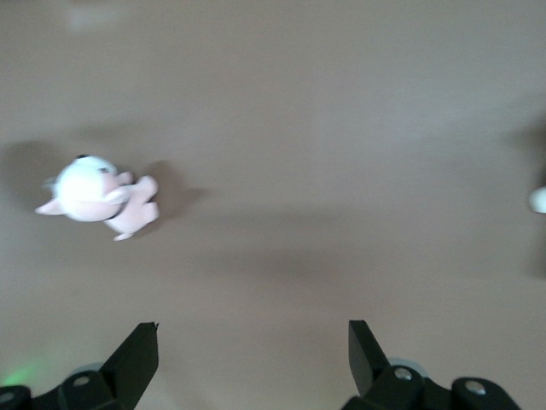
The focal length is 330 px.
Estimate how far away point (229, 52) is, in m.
0.605
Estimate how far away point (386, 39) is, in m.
0.533
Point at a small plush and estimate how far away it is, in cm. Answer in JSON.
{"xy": [90, 191], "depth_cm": 54.2}
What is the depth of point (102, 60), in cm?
67.8
